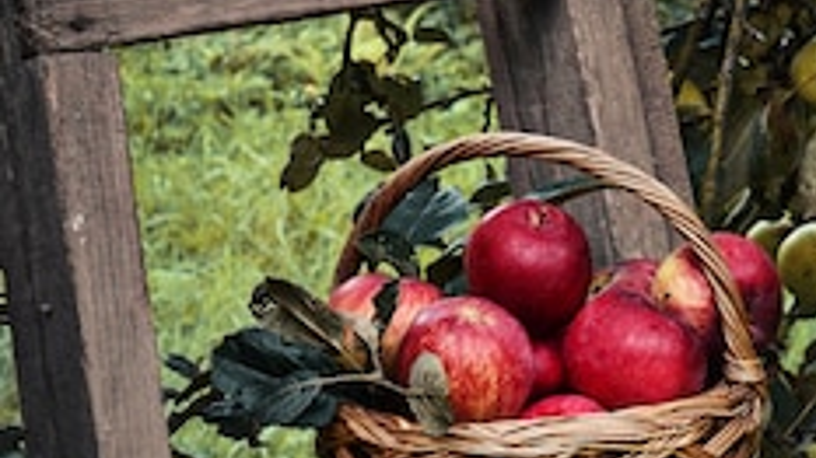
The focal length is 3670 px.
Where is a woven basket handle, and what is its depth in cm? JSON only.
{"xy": [600, 176], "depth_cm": 198.0}
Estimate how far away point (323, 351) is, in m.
1.90
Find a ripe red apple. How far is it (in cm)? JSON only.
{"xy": [530, 260], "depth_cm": 199.8}
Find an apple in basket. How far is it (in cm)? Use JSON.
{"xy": [467, 358], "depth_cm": 190.5}
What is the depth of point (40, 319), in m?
1.88
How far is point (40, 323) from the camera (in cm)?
188.3
